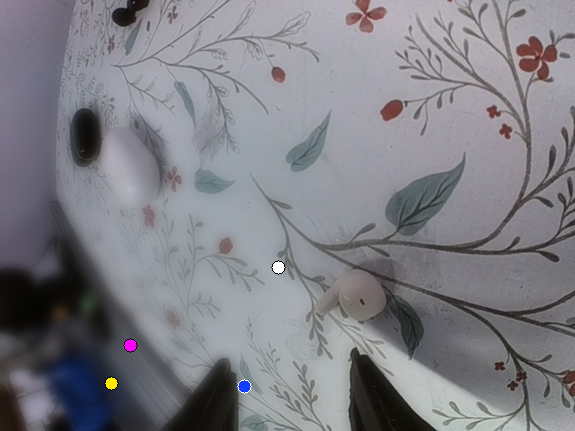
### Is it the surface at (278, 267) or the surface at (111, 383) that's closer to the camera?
surface at (278, 267)

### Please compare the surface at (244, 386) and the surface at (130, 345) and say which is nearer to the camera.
surface at (244, 386)

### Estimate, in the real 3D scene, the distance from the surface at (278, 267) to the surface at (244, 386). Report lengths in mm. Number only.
91

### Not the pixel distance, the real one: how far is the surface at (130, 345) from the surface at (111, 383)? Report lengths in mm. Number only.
246

